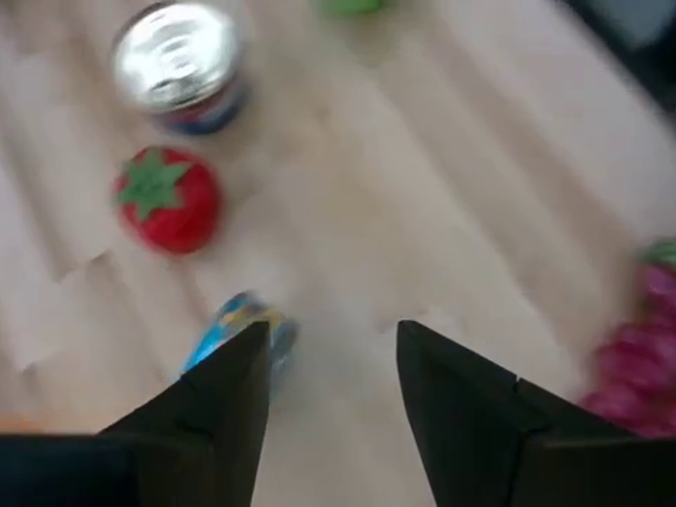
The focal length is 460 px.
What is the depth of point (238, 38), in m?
0.35
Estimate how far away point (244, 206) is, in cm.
31.3
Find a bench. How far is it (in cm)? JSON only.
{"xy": [433, 183], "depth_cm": 30.1}
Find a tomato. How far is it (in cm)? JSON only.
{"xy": [168, 200], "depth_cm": 25.6}
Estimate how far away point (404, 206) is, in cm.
30.0
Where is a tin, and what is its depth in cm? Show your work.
Location: (178, 64)
Edge pixels: (113, 68), (242, 68)
Size in the image = 242 − 113 = 129 px
Actual size ≈ 8.6 cm
Distance = focal length × actual size / size in the image = 460 × 8.6 / 129 = 30.7 cm
